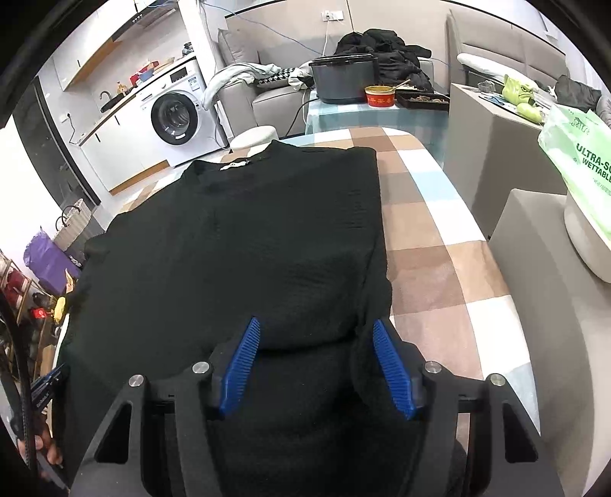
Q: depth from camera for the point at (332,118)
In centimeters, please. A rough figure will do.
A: ~86 cm
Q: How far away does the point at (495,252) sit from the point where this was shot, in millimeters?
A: ~225 mm
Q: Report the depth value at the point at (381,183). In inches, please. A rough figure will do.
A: ~12 in
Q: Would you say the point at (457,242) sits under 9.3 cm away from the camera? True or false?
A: False
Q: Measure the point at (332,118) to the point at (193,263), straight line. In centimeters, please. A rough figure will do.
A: ~89 cm
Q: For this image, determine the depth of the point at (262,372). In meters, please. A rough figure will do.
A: ~0.18 m
